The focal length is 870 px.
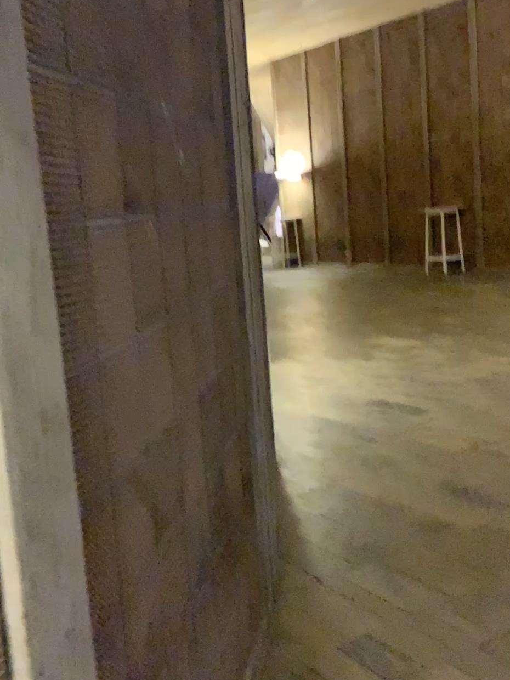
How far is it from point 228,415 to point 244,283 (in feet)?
1.76

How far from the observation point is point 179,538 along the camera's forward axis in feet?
7.20

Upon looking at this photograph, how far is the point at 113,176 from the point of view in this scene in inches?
70.7

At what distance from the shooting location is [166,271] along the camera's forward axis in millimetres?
2208

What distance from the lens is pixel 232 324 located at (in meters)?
3.00

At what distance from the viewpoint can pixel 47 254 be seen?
1.40 metres

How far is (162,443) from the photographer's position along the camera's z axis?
2.10 meters

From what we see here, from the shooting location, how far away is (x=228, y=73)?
3.14m

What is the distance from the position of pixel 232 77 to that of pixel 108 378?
1835 mm

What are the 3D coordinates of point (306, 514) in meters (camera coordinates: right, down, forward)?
(0.25, 0.84, 4.24)

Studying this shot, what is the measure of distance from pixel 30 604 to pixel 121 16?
126 centimetres

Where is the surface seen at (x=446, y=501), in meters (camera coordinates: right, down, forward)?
(0.93, 0.78, 4.28)

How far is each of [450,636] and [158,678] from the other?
1437 millimetres

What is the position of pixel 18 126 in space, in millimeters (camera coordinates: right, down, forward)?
(-352, -317, 1289)

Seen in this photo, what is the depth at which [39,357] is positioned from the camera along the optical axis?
134cm

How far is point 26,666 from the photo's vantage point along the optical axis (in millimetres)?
1254
